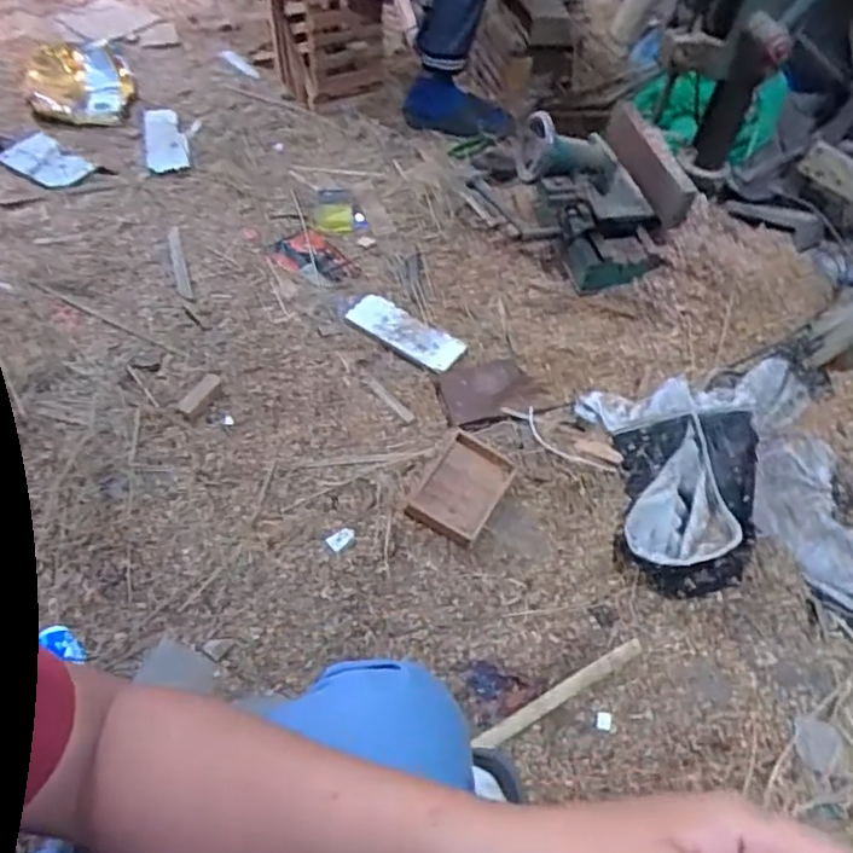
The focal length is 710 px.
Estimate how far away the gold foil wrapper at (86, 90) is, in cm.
160.2
